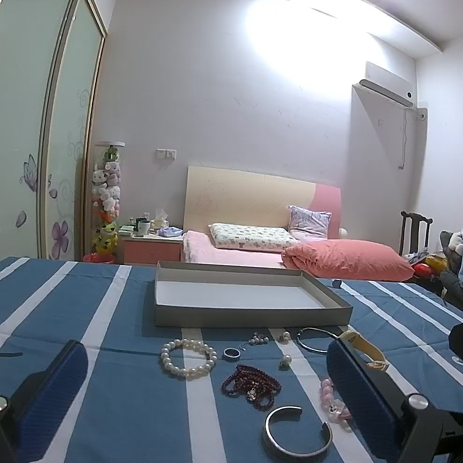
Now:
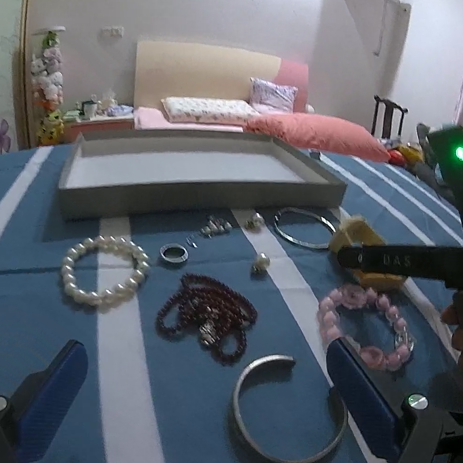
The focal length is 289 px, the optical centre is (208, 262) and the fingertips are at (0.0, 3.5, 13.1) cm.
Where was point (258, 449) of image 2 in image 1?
[279, 447]
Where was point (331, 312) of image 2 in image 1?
[328, 387]
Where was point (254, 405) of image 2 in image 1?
[277, 430]
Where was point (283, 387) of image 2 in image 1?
[294, 423]
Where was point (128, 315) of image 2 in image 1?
[204, 383]
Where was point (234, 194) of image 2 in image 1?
[271, 318]
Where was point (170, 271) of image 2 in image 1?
[229, 362]
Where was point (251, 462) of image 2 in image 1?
[275, 456]
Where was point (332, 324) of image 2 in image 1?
[327, 393]
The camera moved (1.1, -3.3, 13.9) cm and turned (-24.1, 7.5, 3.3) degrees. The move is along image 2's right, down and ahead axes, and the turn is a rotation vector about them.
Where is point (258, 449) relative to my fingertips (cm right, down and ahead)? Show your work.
In image 1: (279, 447)
Lens distortion: too large to triangulate
Depth by eye ≈ 11.4 cm
Right of the camera ≈ 2.3 cm
Down from the camera ≈ 8.8 cm
Offset = (right, down, depth) − fingertips = (2.3, 8.8, 11.4) − (0.0, 3.5, 13.1) = (2.3, 5.3, -1.7) cm
Is that point where the fingertips would close? no
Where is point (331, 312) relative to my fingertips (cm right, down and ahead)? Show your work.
In image 1: (328, 387)
Lens distortion: too large to triangulate
Depth by eye ≈ 18.9 cm
Right of the camera ≈ 8.7 cm
Down from the camera ≈ 3.5 cm
Offset = (right, down, depth) − fingertips = (8.7, 3.5, 18.9) − (0.0, 3.5, 13.1) = (8.7, 0.0, 5.8) cm
Is that point where the fingertips would close? no
